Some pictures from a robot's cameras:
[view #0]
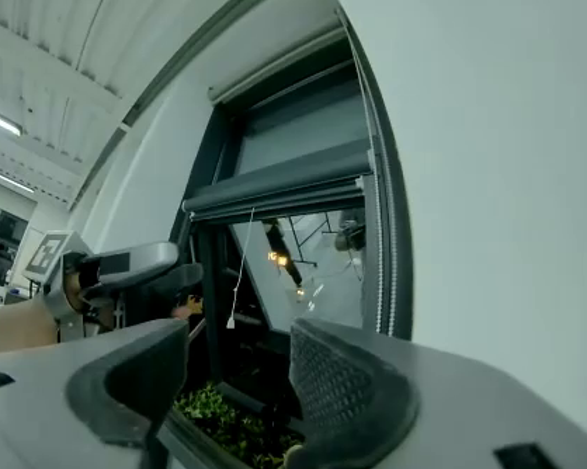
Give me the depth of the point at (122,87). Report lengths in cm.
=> In camera coordinates, the point at (122,87) has a depth of 110.9 centimetres.
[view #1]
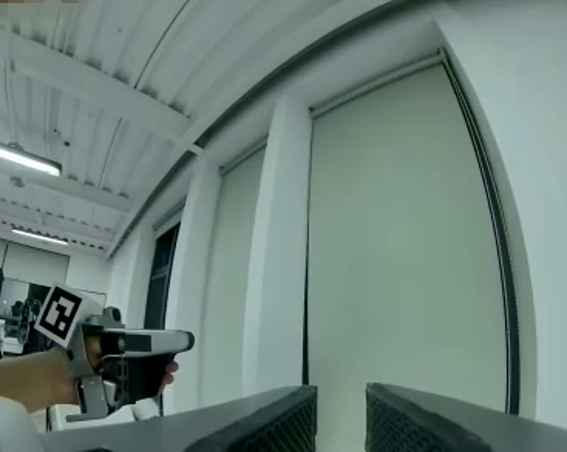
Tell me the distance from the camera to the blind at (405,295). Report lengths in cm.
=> From the lens, the blind at (405,295) is about 66.5 centimetres away.
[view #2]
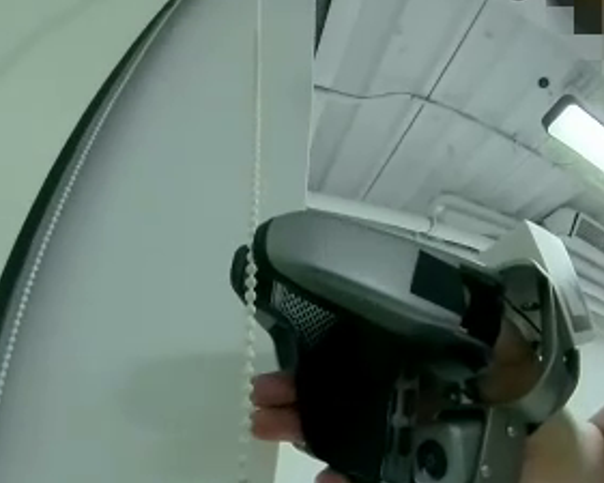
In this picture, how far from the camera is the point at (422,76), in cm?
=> From where the picture was taken, the point at (422,76) is about 154.3 centimetres away.
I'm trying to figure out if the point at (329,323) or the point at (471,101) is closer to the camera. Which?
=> For the point at (329,323) versus the point at (471,101), closer to the camera is the point at (329,323).
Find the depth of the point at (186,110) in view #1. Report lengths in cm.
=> The camera depth at the point at (186,110) in view #1 is 183.3 centimetres.
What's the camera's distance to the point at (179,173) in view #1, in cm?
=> The z-distance from the camera to the point at (179,173) in view #1 is 246.9 centimetres.
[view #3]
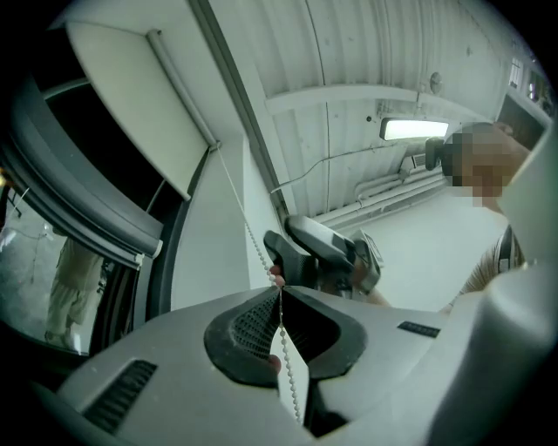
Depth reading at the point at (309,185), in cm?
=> Relative to the camera, the point at (309,185) sits at a depth of 161.8 centimetres.
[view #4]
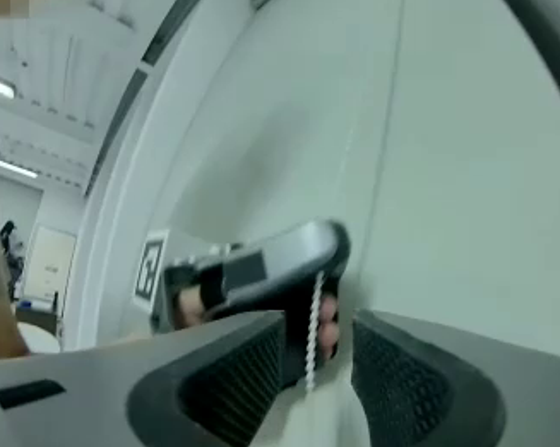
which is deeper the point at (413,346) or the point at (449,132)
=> Between the point at (413,346) and the point at (449,132), the greater distance from the camera belongs to the point at (449,132).
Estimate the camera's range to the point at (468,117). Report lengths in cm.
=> The distance between the lens and the point at (468,117) is 18.2 centimetres.
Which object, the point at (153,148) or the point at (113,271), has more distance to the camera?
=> Of the point at (153,148) and the point at (113,271), the one farther from the camera is the point at (153,148).
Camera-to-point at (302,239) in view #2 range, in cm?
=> The distance from the camera to the point at (302,239) in view #2 is 10.8 centimetres.
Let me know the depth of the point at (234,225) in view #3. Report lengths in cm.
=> Looking through the camera, the point at (234,225) in view #3 is about 32.3 centimetres away.
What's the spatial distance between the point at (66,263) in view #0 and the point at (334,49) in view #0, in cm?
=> Measured in 3D, the distance from the point at (66,263) in view #0 to the point at (334,49) in view #0 is 109.1 centimetres.
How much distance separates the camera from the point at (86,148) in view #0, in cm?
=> The point at (86,148) in view #0 is at a depth of 175.5 centimetres.
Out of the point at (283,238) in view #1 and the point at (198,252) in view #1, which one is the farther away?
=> Between the point at (198,252) in view #1 and the point at (283,238) in view #1, the one that lies farther from the camera is the point at (198,252) in view #1.
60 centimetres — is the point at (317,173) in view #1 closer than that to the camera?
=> No
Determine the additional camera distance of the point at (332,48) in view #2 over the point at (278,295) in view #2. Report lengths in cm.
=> The difference in camera distance, the point at (332,48) in view #2 minus the point at (278,295) in view #2, is 135.9 centimetres.
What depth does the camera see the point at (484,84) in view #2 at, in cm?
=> The depth of the point at (484,84) in view #2 is 153.1 centimetres.
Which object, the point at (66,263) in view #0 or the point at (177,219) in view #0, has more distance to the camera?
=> Of the point at (66,263) in view #0 and the point at (177,219) in view #0, the one sitting further away is the point at (177,219) in view #0.
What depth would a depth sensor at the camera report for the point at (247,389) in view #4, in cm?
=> The estimated depth of the point at (247,389) in view #4 from the camera is 9.4 centimetres.
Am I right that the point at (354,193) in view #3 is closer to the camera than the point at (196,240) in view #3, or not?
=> No
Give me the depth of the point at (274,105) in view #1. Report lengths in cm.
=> The point at (274,105) in view #1 is at a depth of 147.1 centimetres.
